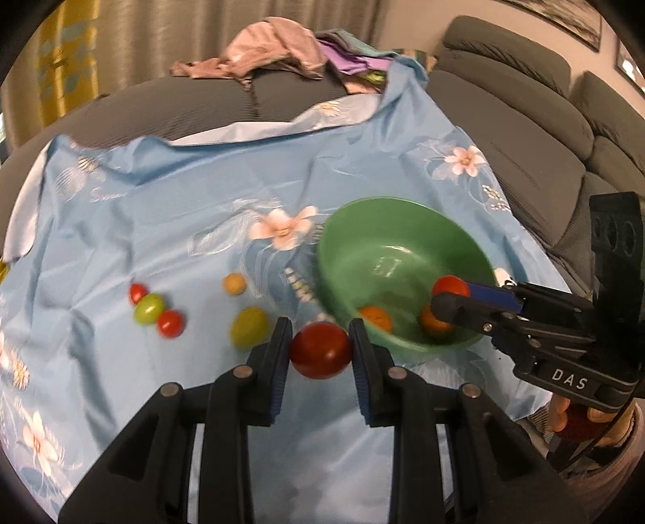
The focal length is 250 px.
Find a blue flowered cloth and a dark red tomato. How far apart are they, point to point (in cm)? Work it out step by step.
Blue flowered cloth: pixel (120, 226), depth ~ 28.8 cm
Dark red tomato: pixel (320, 350), depth ~ 10.0 cm
Difference in the image plane ~ 33.1 cm
Depth difference = 28.8 - 10.0 = 18.8 cm
Total distance = sqrt(difference in the image plane**2 + depth difference**2) = sqrt(33.1**2 + 18.8**2) = 38.1 cm
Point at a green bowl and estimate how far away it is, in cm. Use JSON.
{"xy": [387, 202], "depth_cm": 30.2}
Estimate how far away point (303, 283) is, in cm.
25.5
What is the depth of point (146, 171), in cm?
37.4
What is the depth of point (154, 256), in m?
0.249
